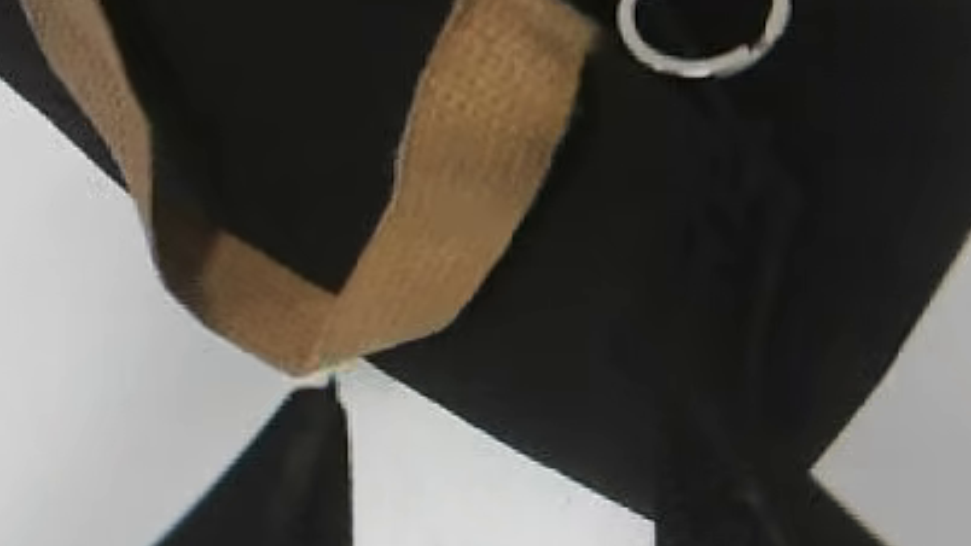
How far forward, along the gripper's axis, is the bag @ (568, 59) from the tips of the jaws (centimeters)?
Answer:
7.6 cm.
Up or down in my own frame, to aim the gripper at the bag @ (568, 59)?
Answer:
Up.
